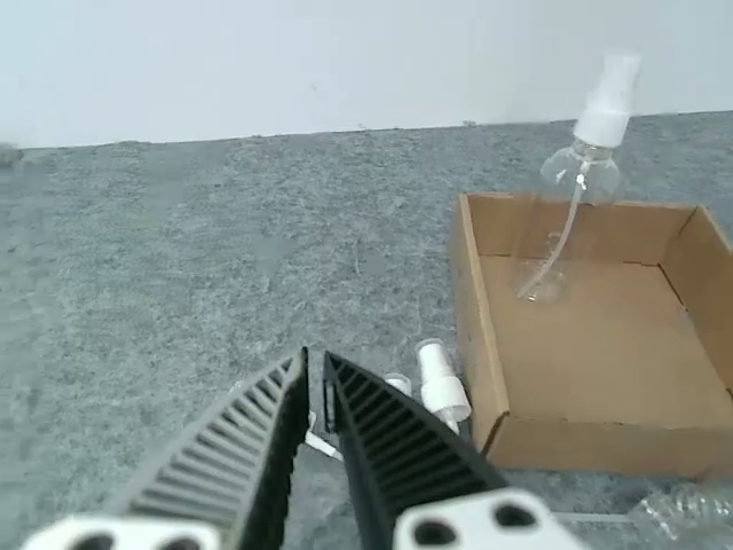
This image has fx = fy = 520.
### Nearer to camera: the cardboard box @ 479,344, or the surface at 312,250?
In the depth comparison of the cardboard box @ 479,344 and the surface at 312,250, the closer one is the cardboard box @ 479,344.

